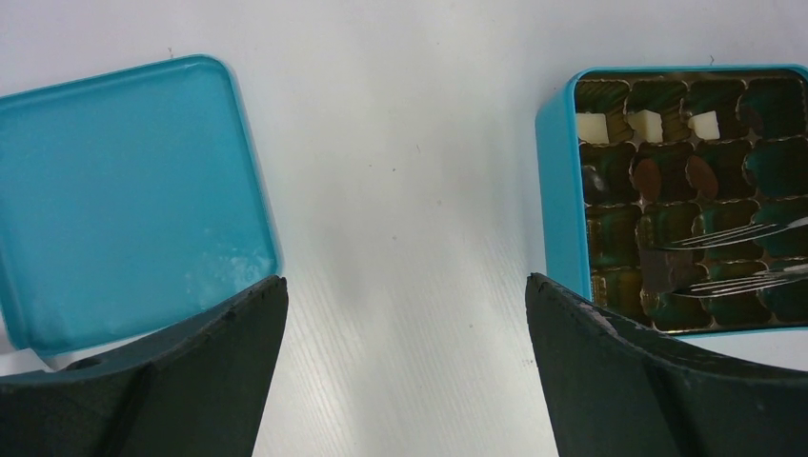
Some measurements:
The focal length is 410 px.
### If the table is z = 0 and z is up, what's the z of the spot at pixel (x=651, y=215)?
Its height is 22mm.

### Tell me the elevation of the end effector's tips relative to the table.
The drop is 160mm.

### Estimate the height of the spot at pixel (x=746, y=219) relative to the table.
Its height is 33mm.

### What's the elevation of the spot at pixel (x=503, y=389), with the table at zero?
Its height is 0mm.

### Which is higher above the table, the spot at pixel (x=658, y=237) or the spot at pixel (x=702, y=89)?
It's the spot at pixel (x=702, y=89).

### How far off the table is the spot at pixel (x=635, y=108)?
It's 27mm up.

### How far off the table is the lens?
It's 310mm up.

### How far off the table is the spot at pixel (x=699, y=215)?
Its height is 27mm.

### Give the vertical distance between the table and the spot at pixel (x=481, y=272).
Its height is 0mm.

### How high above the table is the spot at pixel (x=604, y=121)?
Its height is 24mm.

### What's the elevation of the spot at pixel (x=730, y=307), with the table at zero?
It's 37mm up.

